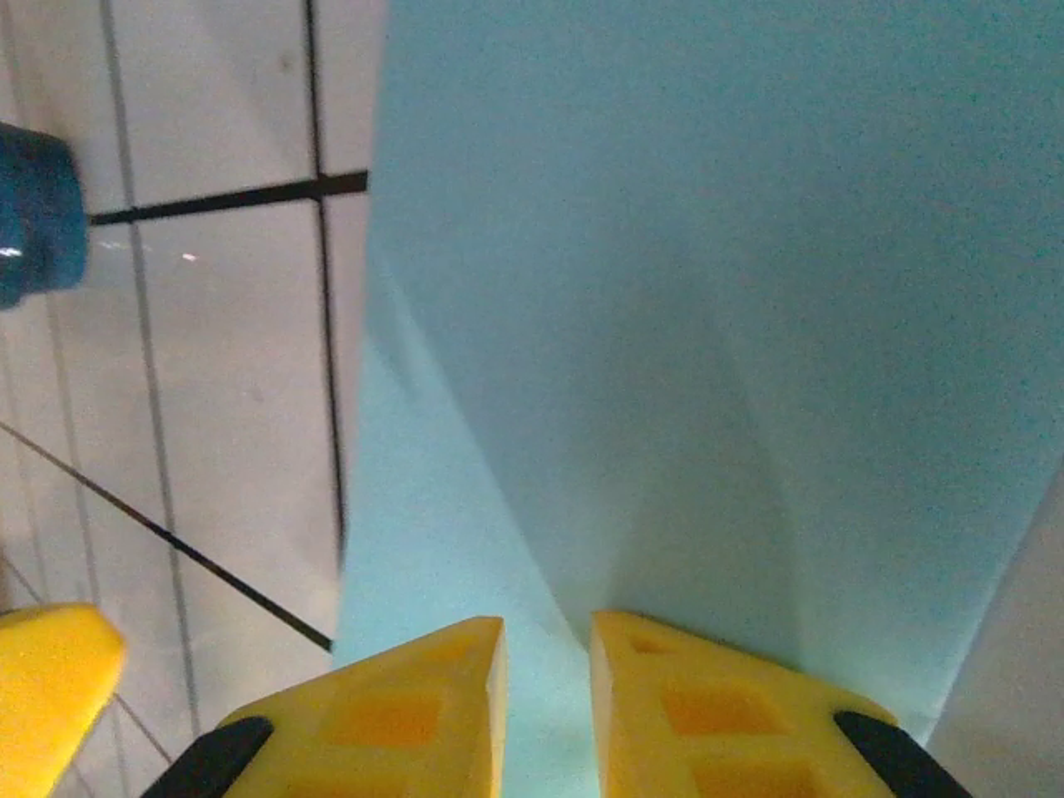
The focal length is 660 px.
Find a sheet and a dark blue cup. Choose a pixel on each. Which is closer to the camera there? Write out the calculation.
Sheet: pixel (665, 298), depth ≈ 8.0 cm
Dark blue cup: pixel (32, 216), depth ≈ 20.1 cm
Depths: 8.0 < 20.1
Closer to the camera: sheet
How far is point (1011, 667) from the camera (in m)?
0.06
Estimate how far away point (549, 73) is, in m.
0.09
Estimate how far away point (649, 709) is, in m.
0.07
